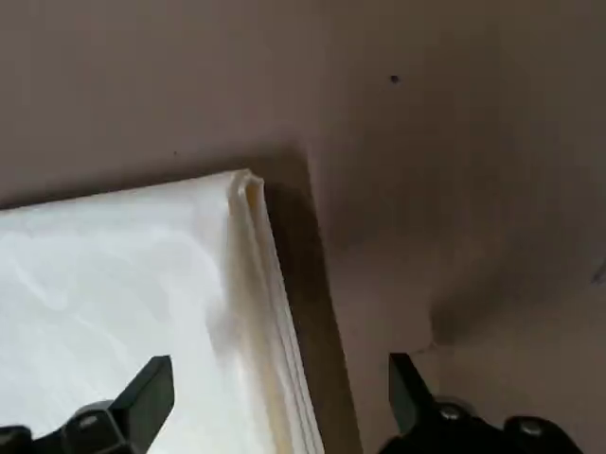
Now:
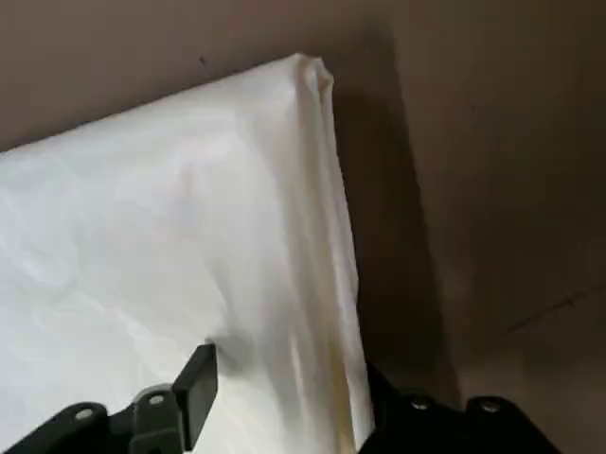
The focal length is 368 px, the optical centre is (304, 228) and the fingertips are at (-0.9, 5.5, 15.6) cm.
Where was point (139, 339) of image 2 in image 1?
[116, 347]
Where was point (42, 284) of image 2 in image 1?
[46, 307]
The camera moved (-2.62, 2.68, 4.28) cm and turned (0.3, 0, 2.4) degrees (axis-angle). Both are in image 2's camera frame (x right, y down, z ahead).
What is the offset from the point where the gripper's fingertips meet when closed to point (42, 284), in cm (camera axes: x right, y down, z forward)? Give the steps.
Same point in image 1: (46, 307)
Lens distortion: small
With the camera's turn undone = (46, 307) rotated by (-0.3, 0, -2.4) degrees = (49, 320)
Shift in y = 320 - 284 = 36 px
Pixels from centre = 320 - 228 = 92 px
Depth = (focal length * move down - pixels from centre * move ahead) / shift = (368 * 2.68 - 92 * 4.28) / 36 = (986.24 - 393.76) / 36 = 592.48 / 36 = 16.5 cm
Right of the camera = (x - centre x) * depth / focal length = (42 - 304) * 16.5 / 368 = -11.7 cm
Down from the camera = (y - centre y) * depth / focal length = (284 - 228) * 16.5 / 368 = 2.5 cm
Offset = (right, down, depth) - fingertips = (-11.7, 2.5, 16.5) - (-0.9, 5.5, 15.6) = (-10.8, -3.0, 0.9) cm
Is that point where the fingertips would close? no
